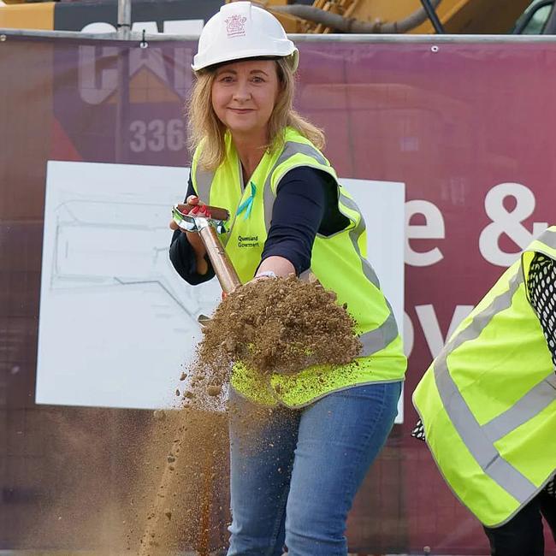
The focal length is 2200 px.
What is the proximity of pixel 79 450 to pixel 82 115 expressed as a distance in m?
1.47

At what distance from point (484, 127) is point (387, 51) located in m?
0.54

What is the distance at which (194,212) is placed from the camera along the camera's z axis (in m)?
6.09

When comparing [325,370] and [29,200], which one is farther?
[29,200]

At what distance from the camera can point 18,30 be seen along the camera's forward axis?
9.68 meters

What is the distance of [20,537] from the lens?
31.0 ft

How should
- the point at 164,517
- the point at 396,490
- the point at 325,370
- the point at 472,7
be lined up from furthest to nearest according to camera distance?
the point at 472,7, the point at 396,490, the point at 164,517, the point at 325,370

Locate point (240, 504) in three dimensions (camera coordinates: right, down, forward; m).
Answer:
(-0.11, 0.66, 6.45)

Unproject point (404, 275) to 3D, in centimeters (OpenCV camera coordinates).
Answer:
(55, -1, 959)

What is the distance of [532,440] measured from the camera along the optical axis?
614 centimetres

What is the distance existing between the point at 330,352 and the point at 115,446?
4.11 meters

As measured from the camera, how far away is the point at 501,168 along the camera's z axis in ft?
31.4

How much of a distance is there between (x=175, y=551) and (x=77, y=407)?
1.80 metres

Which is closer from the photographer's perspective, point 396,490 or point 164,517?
point 164,517

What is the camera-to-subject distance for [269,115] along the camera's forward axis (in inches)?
244

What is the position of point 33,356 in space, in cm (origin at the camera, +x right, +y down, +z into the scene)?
(-106, 34, 955)

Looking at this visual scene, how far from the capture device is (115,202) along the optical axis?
9.64 metres

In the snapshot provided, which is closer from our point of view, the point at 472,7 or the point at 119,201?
the point at 119,201

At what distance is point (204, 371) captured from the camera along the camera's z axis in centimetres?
605

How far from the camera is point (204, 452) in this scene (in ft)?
23.6

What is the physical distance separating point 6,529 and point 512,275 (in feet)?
12.4

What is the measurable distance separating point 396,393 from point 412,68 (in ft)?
12.2

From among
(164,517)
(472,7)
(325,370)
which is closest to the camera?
(325,370)
